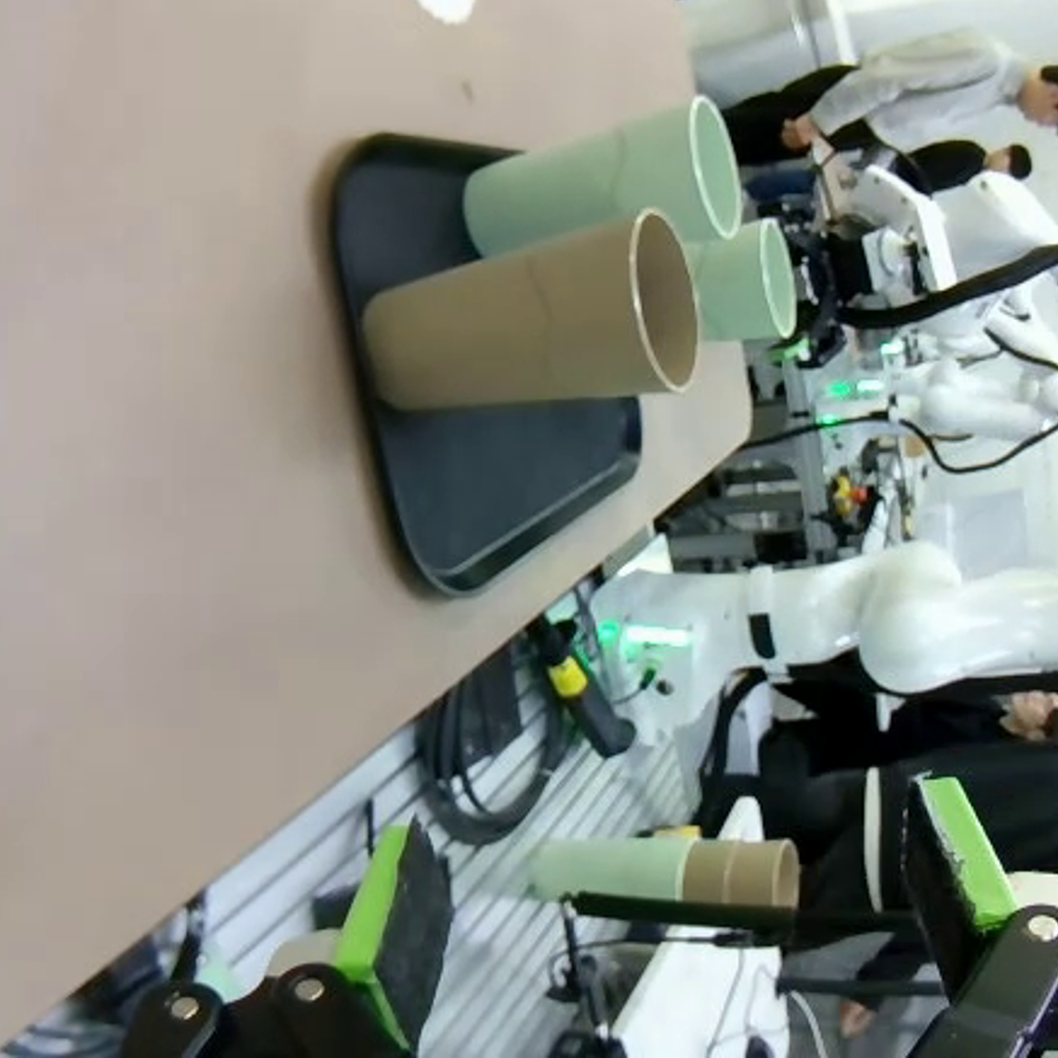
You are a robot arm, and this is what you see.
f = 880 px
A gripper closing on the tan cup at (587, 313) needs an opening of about 7 centimeters.
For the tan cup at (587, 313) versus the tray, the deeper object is the tray.
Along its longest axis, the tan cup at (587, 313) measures 17 centimeters.
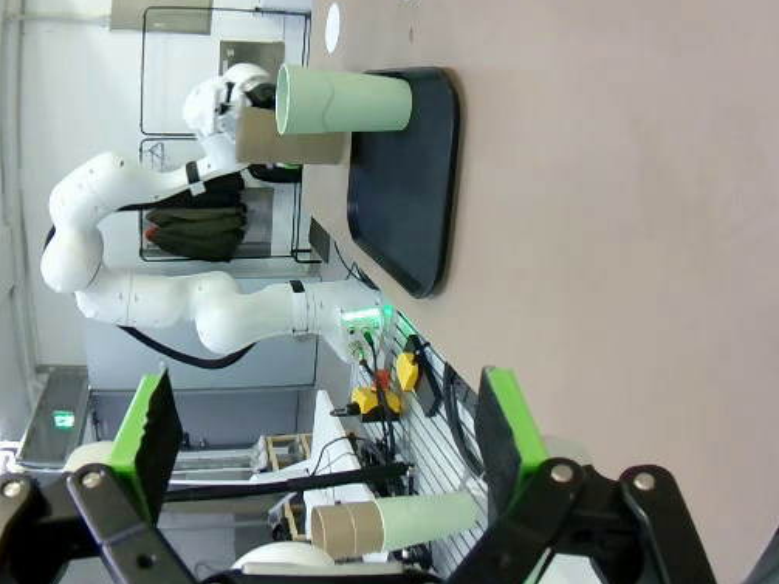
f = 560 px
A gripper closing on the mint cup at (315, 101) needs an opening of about 7 centimeters.
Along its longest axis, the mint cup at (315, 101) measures 17 centimeters.
